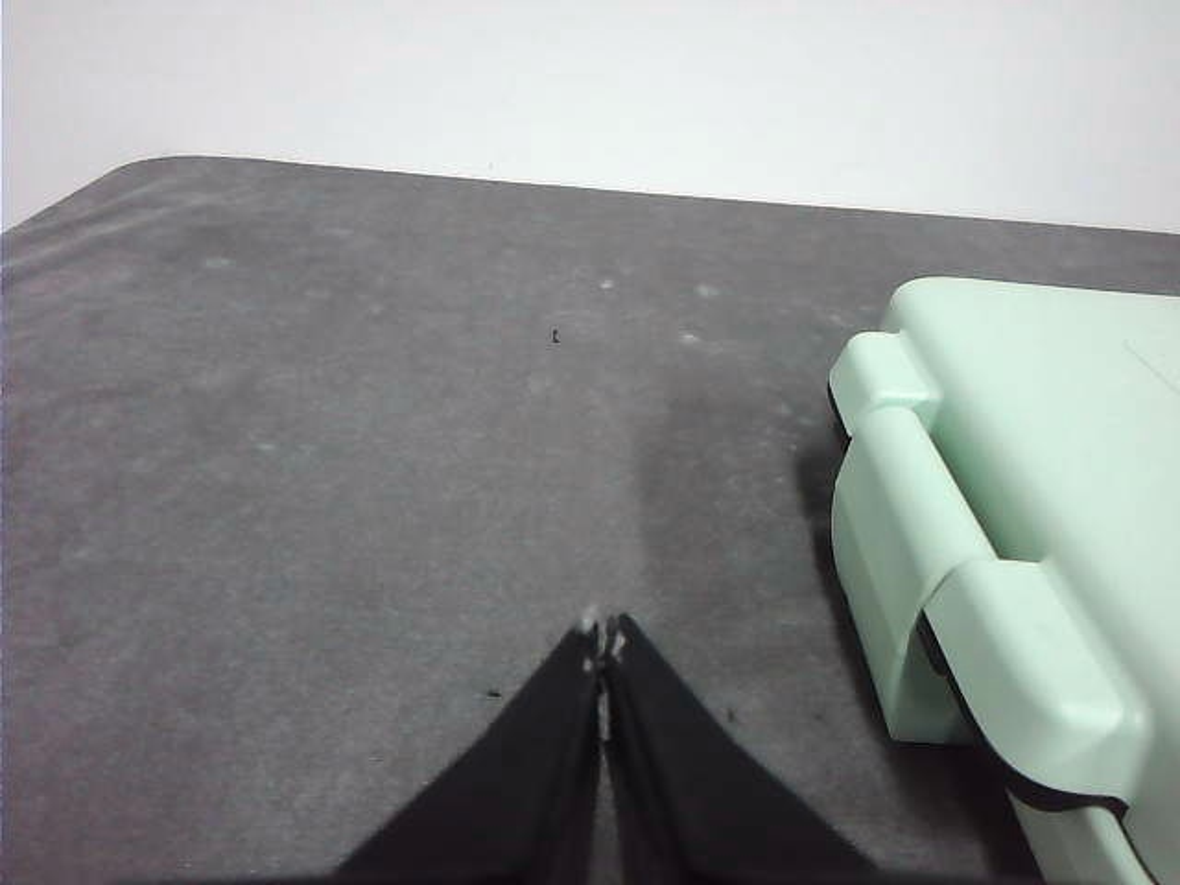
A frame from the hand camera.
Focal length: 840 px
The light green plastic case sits 0.226 m from the camera.
